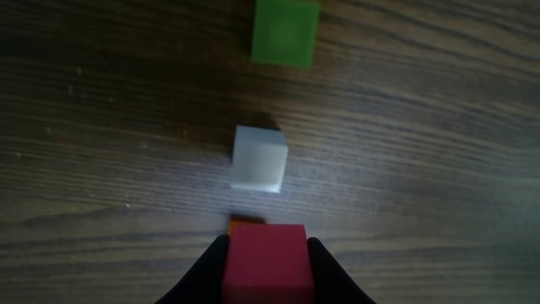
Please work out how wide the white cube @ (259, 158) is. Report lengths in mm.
Close to 26 millimetres.
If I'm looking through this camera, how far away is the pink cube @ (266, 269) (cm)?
That's 7.9 centimetres.
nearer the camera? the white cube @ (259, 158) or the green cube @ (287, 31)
The nearer one is the green cube.
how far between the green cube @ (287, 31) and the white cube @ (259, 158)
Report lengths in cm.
roughly 5.9 centimetres
